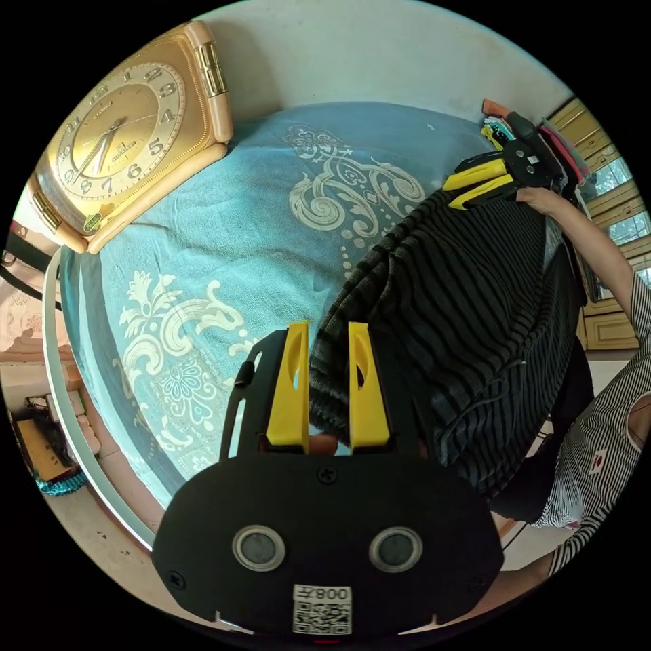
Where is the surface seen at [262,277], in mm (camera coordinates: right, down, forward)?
(-109, -85, 291)

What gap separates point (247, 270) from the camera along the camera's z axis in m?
0.287

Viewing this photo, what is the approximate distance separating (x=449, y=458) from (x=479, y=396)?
0.441ft

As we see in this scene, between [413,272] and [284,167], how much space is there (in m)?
0.335

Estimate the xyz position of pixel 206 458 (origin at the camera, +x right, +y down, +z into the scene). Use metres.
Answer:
(-0.225, 0.234, 0.255)

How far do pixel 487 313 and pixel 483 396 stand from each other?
165mm

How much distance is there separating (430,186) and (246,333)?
524 millimetres

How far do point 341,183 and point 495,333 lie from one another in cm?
43.7

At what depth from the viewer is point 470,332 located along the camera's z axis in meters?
0.304

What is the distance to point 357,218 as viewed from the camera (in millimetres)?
319

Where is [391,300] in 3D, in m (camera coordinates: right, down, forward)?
(0.095, -0.045, 0.282)

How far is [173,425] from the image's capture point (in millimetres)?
250

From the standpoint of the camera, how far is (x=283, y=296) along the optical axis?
29.6 cm

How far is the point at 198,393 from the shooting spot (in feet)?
0.867

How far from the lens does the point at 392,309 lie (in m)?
0.292

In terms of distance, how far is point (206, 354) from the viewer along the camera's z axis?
0.890 feet

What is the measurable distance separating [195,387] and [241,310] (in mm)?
153

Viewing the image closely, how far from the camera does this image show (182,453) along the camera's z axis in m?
0.248
